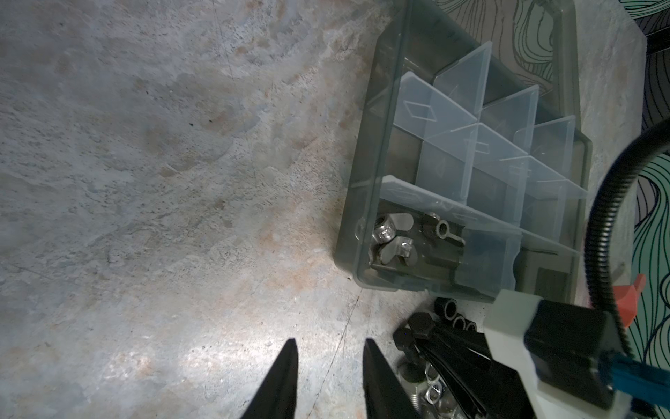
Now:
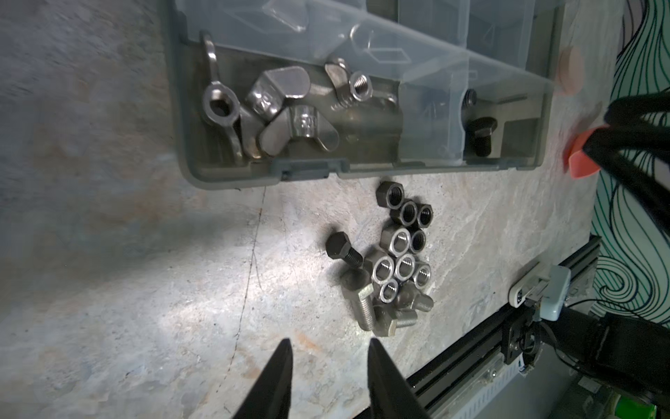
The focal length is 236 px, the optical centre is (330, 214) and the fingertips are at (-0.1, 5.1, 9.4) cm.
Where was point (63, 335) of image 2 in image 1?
[225, 356]
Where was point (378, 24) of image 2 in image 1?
[466, 209]
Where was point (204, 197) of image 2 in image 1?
[329, 280]
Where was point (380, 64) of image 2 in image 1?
[456, 218]
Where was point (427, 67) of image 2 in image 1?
[488, 227]
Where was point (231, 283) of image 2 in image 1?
[326, 348]
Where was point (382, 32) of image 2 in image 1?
[467, 211]
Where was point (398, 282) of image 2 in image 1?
[442, 386]
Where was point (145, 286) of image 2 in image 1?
[278, 334]
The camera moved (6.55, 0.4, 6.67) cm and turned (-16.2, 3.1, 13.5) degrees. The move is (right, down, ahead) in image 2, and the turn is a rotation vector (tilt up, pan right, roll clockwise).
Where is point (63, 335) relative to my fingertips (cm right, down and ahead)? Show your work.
In image 1: (225, 356)
Lens distortion: small
With the camera's turn undone = (225, 356) rotated by (16.2, -3.1, -13.5) degrees = (249, 298)
Shift in x = 249 - 63 = 186 px
Pixels from centre = 249 - 330 = -81 px
Depth = (focal length * move right - pixels from centre * move ahead) / shift = (236 * 6.55 - (-81) * 6.67) / 186 = (1545.8 - (-540.27)) / 186 = 2086.07 / 186 = 11.2 cm
Right of the camera ~ -12.8 cm
Down from the camera ~ 5.4 cm
From the fingertips = (right, down, depth) - fingertips = (-12.8, 5.4, 11.2) - (-0.1, 5.1, 9.4) = (-12.7, 0.3, 1.8) cm
Would the fingertips close on that exact spot? no
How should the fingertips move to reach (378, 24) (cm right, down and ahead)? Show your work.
In image 1: (466, 209)
Lens distortion: small, but non-square pixels can throw off triangulation
Estimated depth ~ 10.6 cm
Right of the camera ~ 2.2 cm
Down from the camera ~ -8.0 cm
From the fingertips = (right, down, depth) - fingertips = (2.2, -8.0, 10.6) - (-0.1, 5.1, 9.4) = (2.3, -13.1, 1.2) cm
Would the fingertips close on that exact spot? no
